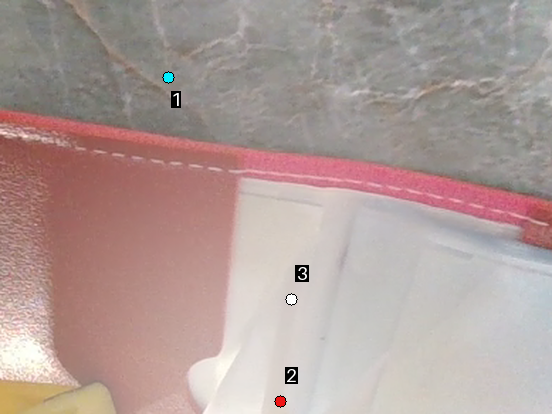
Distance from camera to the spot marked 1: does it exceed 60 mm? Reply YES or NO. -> YES
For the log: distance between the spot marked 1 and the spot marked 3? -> 42 mm
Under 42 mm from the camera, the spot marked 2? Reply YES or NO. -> NO
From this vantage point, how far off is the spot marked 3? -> 95 mm
